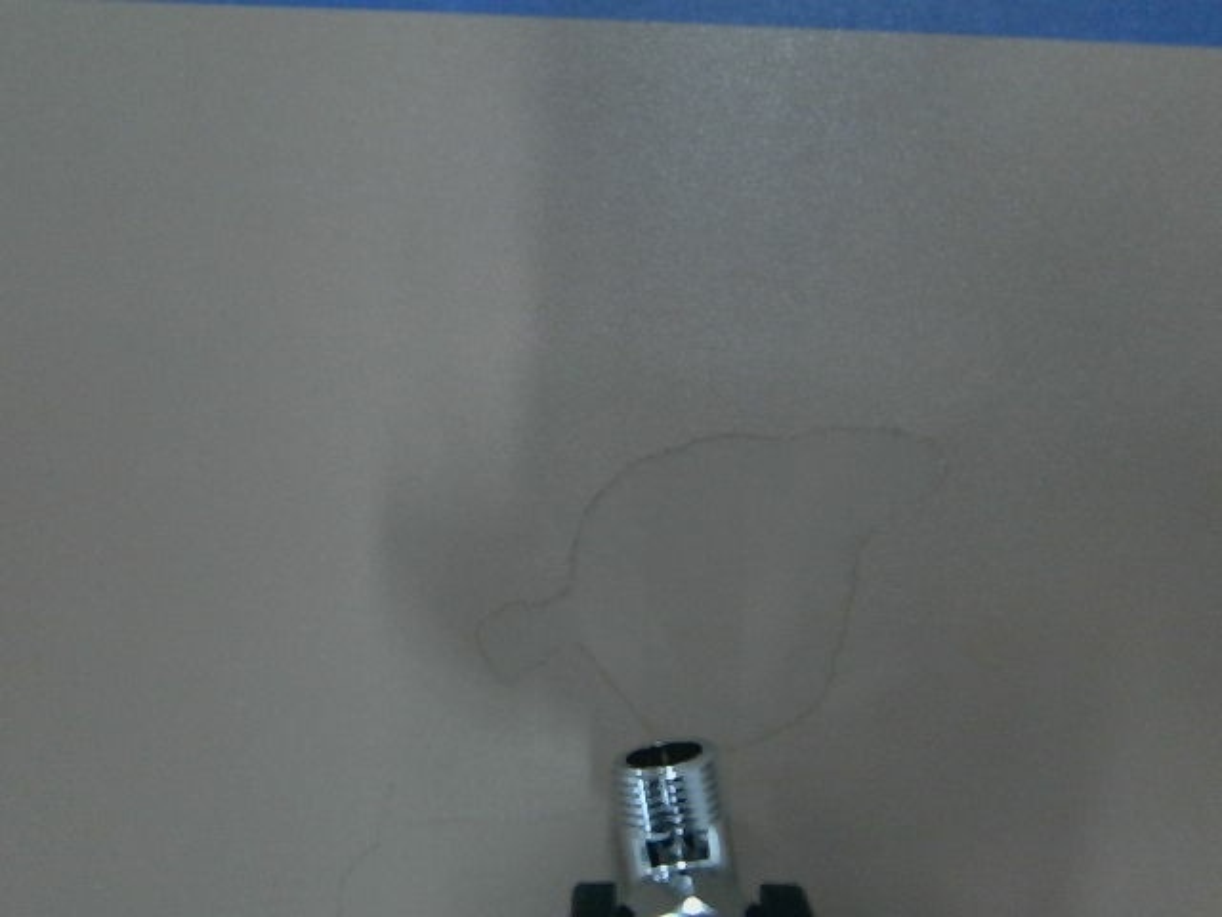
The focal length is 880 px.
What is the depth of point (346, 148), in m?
0.202
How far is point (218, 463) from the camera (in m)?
0.205
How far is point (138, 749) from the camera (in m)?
0.208
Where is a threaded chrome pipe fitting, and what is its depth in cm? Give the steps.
Location: (673, 816)
Edge pixels: (621, 831), (726, 827)
Apparent size = sqrt((726 - 621)^2 + (831 - 827)^2) = 105 px
Physical size ≈ 1.9 cm
Distance = focal length * physical size / apparent size = 880 * 1.9 / 105 = 15.9 cm
